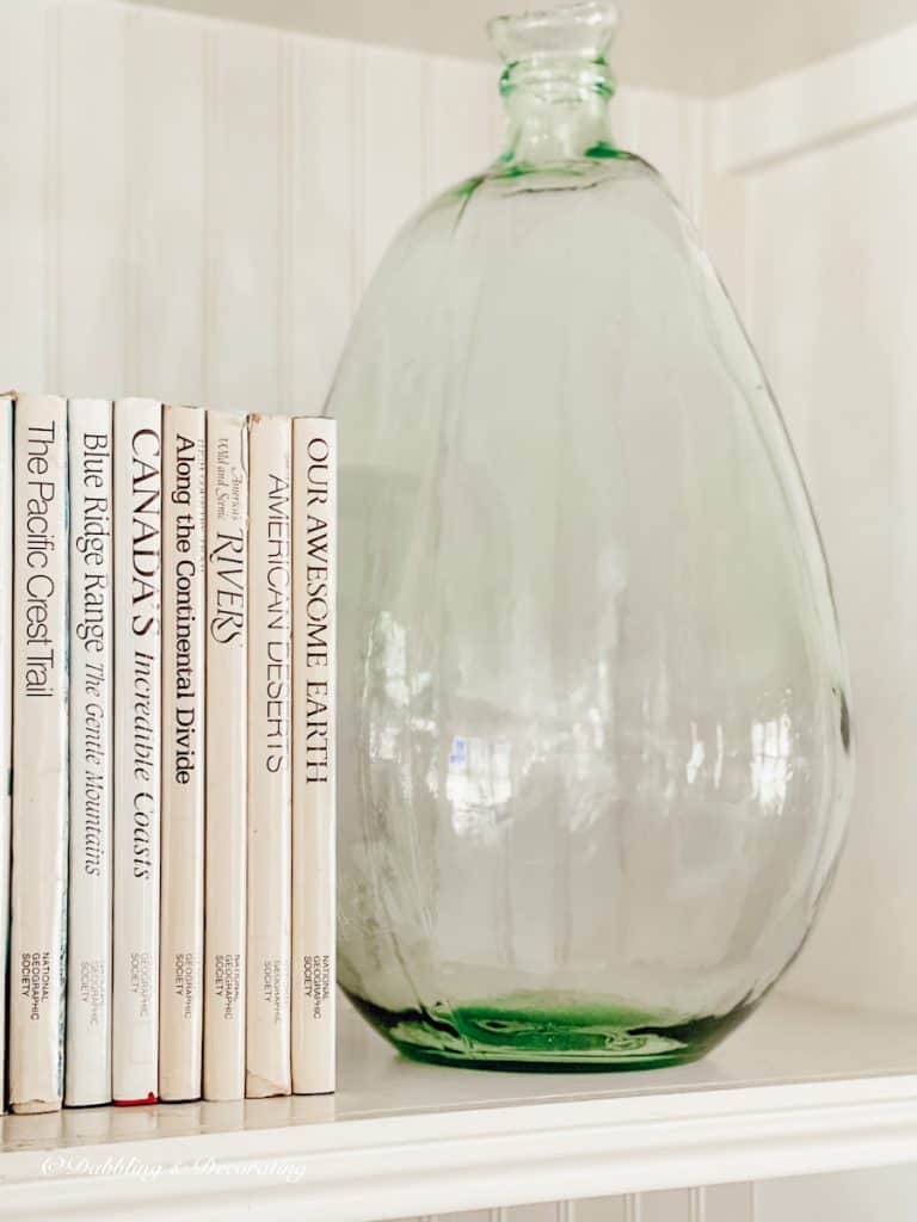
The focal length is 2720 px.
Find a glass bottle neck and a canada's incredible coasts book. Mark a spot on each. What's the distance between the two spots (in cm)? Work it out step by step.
Glass bottle neck: at (557, 113), depth ≈ 115.0 cm
Canada's incredible coasts book: at (136, 746), depth ≈ 99.9 cm
Gap in the image plane ≈ 30.5 cm
Depth gap = 115.0 − 99.9 = 15.1 cm
Distance = √(gap in the image plane² + depth gap²) = √(30.5² + 15.1²) = 34.0 cm
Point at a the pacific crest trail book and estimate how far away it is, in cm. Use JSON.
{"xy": [38, 757], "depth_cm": 98.5}
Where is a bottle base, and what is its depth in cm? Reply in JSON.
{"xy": [547, 1034], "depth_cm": 105.5}
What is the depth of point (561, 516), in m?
1.075
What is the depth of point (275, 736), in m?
1.017
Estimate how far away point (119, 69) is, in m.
1.281
